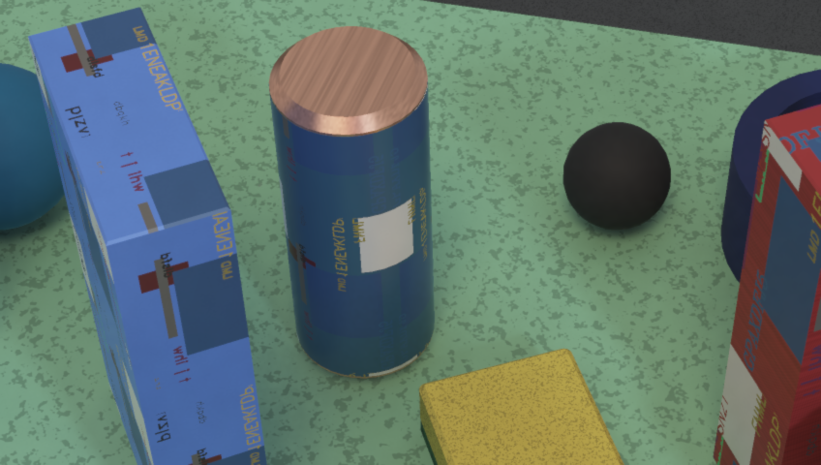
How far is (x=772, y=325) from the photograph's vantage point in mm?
582

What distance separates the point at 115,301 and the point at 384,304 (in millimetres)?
149

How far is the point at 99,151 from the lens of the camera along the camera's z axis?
1.753ft

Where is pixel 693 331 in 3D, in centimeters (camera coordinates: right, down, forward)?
(10.8, 3.8, 70.8)

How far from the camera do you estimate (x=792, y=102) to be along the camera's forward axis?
2.375ft

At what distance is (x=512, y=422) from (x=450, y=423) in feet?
0.071

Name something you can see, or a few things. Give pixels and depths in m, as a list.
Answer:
- can (356, 198): 0.622 m

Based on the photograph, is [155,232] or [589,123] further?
[589,123]

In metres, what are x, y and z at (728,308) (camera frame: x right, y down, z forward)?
(0.123, 0.029, 0.716)

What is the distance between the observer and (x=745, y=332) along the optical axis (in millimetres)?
605

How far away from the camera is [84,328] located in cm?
71.8

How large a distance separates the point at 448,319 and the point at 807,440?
16.5 cm

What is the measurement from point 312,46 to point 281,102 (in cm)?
2.6

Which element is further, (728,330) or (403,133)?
(728,330)

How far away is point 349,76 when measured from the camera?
0.613 meters

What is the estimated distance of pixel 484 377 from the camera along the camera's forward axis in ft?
2.172

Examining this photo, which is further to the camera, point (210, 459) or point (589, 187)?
point (589, 187)

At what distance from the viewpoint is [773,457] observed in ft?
2.008
